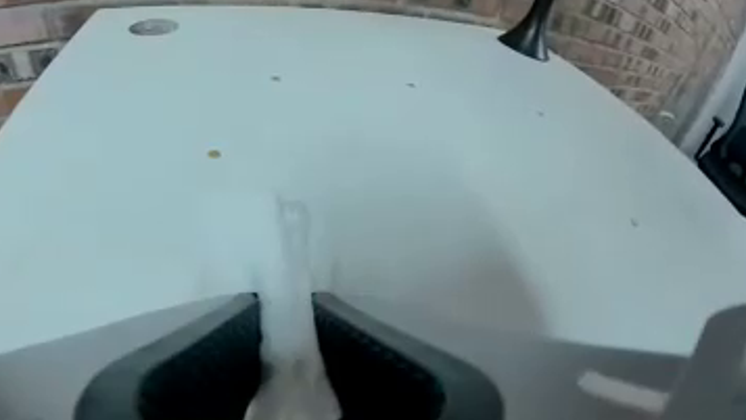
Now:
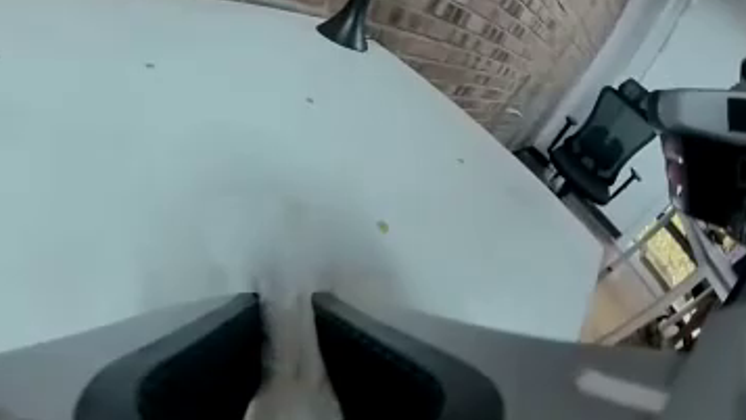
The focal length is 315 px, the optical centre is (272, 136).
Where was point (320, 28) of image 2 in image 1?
[503, 39]
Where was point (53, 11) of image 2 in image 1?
[289, 34]
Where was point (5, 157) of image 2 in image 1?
[356, 171]
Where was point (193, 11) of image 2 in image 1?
[398, 30]
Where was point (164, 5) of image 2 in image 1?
[373, 25]
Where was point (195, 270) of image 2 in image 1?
[543, 259]
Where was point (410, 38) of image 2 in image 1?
[570, 42]
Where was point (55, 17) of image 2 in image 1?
[296, 40]
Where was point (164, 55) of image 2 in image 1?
[412, 74]
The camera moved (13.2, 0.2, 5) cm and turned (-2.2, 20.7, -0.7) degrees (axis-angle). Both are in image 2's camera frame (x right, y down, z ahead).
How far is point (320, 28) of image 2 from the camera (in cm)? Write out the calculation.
Same point in image 1: (503, 39)
Lens distortion: too large to triangulate
Estimated depth ~ 52.2 cm
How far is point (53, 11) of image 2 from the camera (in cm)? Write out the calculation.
Same point in image 1: (289, 34)
Lens distortion: too large to triangulate
Estimated depth ~ 29.2 cm
